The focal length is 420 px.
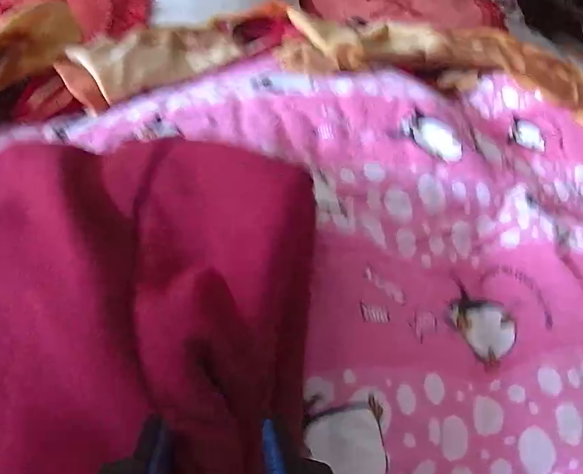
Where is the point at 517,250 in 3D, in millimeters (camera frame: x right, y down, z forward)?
(136, 1, 222)

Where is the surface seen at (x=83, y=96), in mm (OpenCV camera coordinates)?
(-177, -135, 325)

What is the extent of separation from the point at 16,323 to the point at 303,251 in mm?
119

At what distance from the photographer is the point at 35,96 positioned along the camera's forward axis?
0.336 meters

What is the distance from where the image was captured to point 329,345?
180 millimetres

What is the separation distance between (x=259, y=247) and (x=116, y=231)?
6.0 centimetres

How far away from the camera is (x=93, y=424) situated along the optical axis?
112 millimetres

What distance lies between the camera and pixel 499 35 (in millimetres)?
419

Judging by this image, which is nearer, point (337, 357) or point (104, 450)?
point (104, 450)

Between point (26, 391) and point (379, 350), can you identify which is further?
point (379, 350)

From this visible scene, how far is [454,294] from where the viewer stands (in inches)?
8.87

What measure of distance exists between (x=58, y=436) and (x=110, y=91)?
0.309 metres

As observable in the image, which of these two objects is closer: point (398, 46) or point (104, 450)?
point (104, 450)

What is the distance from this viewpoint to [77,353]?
0.124m

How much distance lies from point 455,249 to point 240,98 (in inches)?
7.36

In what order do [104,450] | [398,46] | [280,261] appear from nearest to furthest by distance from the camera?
1. [104,450]
2. [280,261]
3. [398,46]

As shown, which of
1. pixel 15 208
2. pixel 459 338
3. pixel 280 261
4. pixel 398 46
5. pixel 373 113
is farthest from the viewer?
pixel 398 46

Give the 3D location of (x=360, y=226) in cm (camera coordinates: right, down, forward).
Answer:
(3.7, -0.7, 22.4)

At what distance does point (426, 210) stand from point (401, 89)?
11.9 cm

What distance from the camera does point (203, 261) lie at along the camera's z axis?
6.02 inches

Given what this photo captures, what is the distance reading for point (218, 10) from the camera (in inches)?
25.72

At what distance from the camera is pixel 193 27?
0.415 meters

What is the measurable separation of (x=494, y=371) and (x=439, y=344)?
0.038 meters
